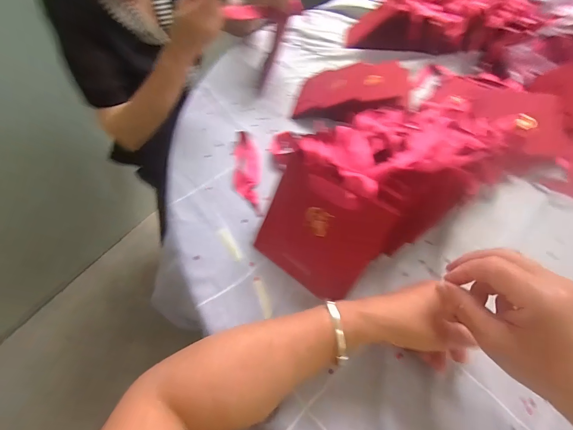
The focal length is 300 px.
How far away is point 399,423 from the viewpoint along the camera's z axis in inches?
11.04

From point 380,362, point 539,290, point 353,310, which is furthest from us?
point 380,362

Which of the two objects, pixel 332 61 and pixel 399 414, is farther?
pixel 332 61

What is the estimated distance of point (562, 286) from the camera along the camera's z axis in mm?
200

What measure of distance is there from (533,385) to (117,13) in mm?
879

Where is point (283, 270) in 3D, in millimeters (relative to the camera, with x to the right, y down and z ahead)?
(-4, 70, 375)

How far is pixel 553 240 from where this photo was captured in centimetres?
41.8

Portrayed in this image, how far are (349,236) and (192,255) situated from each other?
208 mm

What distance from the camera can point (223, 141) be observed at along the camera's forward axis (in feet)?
1.704

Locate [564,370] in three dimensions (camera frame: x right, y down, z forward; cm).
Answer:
(18.1, 10.2, 19.2)

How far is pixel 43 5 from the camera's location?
0.550m

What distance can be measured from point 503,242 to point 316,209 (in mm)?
292

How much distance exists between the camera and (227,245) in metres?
0.402

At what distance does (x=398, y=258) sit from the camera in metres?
0.390

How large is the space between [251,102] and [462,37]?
51.9 centimetres

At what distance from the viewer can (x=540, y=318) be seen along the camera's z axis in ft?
0.650

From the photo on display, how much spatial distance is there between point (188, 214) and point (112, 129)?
0.340m

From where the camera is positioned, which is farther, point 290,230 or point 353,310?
point 290,230

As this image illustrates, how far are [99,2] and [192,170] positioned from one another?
0.454 metres

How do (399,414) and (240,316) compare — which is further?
(240,316)

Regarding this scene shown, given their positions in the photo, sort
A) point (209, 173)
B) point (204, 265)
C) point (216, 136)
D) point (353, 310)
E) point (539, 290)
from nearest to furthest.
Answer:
point (539, 290) → point (353, 310) → point (204, 265) → point (209, 173) → point (216, 136)

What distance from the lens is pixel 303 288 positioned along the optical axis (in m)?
0.364

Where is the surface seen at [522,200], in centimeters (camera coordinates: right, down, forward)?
(36.3, -2.2, 45.7)
